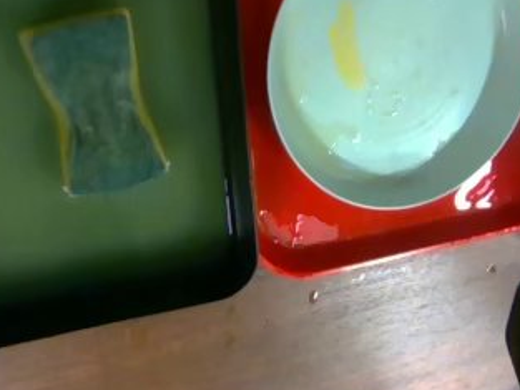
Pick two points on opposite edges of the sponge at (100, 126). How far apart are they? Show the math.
True size ≈ 9.2 cm
Opposite edges: (72, 19), (118, 190)
Size in the image = sqrt((118 - 72)^2 + (190 - 19)^2) = 177 px
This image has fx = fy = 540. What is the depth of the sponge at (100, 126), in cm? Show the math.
Depth = focal length * true size / size in the image = 540 * 9.2 / 177 = 28.1 cm
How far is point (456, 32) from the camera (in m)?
0.35
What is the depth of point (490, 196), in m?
0.39
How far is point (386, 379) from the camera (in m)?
0.41
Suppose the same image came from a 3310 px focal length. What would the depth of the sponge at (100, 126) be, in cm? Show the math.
Depth = focal length * true size / size in the image = 3310 * 9.2 / 177 = 172.0 cm
